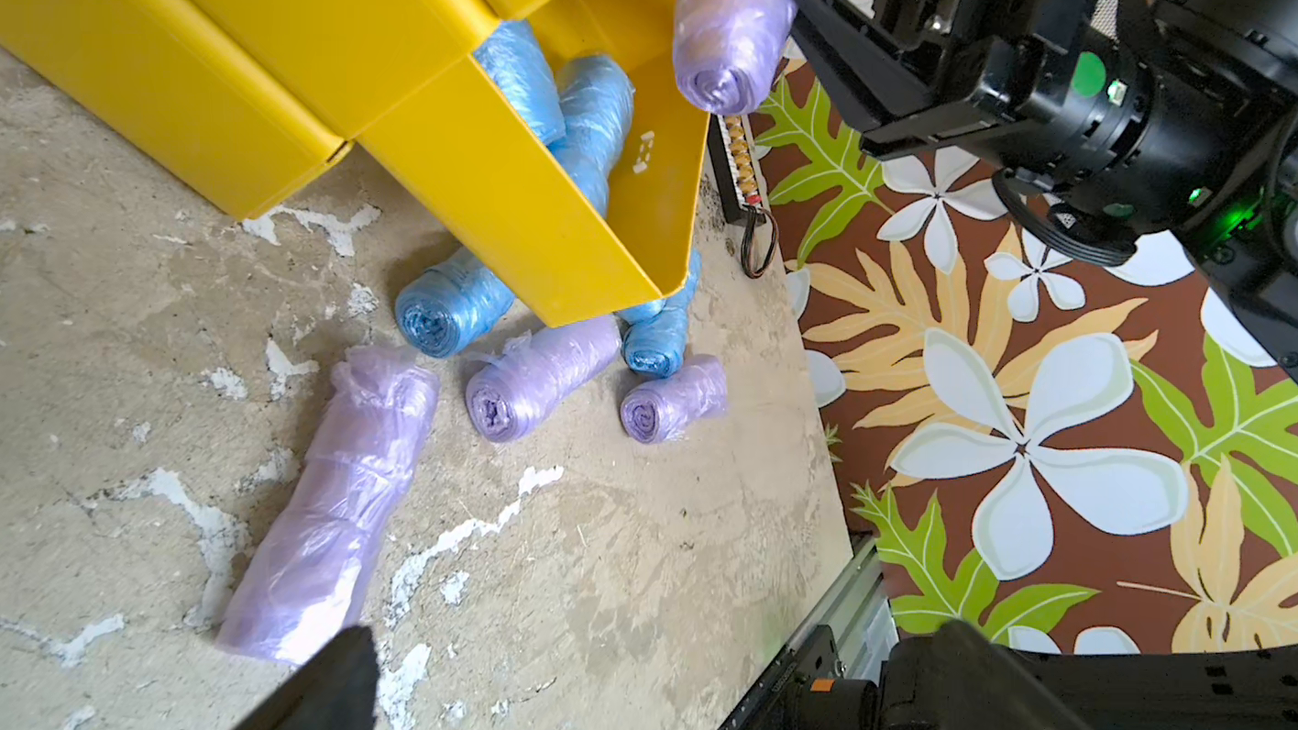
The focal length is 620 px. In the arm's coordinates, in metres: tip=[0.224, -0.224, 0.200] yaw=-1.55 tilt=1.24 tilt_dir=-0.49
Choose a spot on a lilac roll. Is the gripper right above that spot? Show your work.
Lilac roll: pixel (299, 597)
Going straight down, the gripper lands at: (163, 668)
Gap right in the image ≈ 0.020 m
Gap up in the image ≈ 0.020 m
Image right, in the arm's axes = (cos(yaw), sin(yaw)) = (cos(-1.55), sin(-1.55)) = (0.021, -1.000)
Image up, in the arm's axes = (-sin(yaw), cos(yaw)) = (1.000, 0.021)
Move = gap right × image right + gap up × image up = 0.020 × (0.021, -1.000) + 0.020 × (1.000, 0.021) = (0.020, -0.020) m
Goal = tip + move = (0.224, -0.224) + (0.020, -0.020) = (0.244, -0.244) m
Length of the move = √(0.020² + (-0.020)²) = 0.028 m
Lined up (within 0.02 m)? 0.028 ≥ 0.02, so no
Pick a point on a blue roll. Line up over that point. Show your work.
Blue roll: pixel (654, 337)
Going straight down, the gripper lands at: (163, 668)
Gap right in the image ≈ 0.211 m
Gap up in the image ≈ 0.183 m
Image right, in the arm's axes = (cos(yaw), sin(yaw)) = (cos(-1.55), sin(-1.55)) = (0.021, -1.000)
Image up, in the arm's axes = (-sin(yaw), cos(yaw)) = (1.000, 0.021)
Move = gap right × image right + gap up × image up = 0.211 × (0.021, -1.000) + 0.183 × (1.000, 0.021) = (0.187, -0.207) m
Goal = tip + move = (0.224, -0.224) + (0.187, -0.207) = (0.411, -0.431) m
Length of the move = √(0.187² + (-0.207)²) = 0.279 m
Already lined up (within 0.02 m)? 0.279 ≥ 0.02, so no
